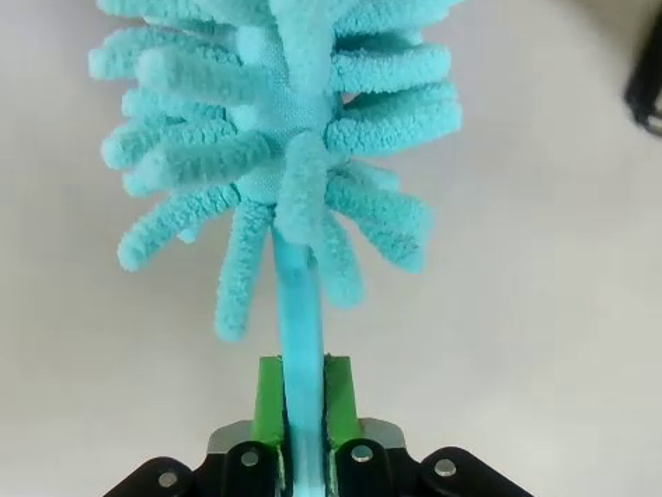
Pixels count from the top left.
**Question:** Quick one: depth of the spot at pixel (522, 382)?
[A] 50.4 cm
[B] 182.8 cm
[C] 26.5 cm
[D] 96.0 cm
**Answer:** [C] 26.5 cm

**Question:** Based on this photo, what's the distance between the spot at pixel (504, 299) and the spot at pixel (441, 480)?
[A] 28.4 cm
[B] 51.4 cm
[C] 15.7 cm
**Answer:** [C] 15.7 cm

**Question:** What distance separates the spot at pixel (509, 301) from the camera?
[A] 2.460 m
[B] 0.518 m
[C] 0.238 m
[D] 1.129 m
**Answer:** [C] 0.238 m

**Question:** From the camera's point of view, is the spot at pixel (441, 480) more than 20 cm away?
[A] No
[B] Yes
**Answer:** [A] No

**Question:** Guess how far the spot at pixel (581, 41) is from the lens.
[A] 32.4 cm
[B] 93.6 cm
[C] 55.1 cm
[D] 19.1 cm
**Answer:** [D] 19.1 cm

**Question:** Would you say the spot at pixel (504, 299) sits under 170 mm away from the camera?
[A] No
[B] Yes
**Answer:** [A] No

